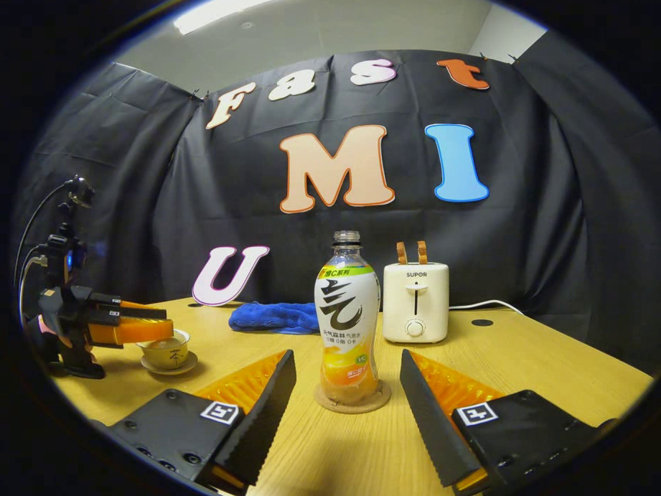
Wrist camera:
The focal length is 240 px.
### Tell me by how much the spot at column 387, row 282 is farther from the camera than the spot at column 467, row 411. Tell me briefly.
by 36.5 centimetres

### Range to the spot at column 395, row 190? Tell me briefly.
It's roughly 65.3 centimetres from the lens.

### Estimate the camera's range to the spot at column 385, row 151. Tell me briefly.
The camera is 65.9 centimetres from the spot at column 385, row 151.

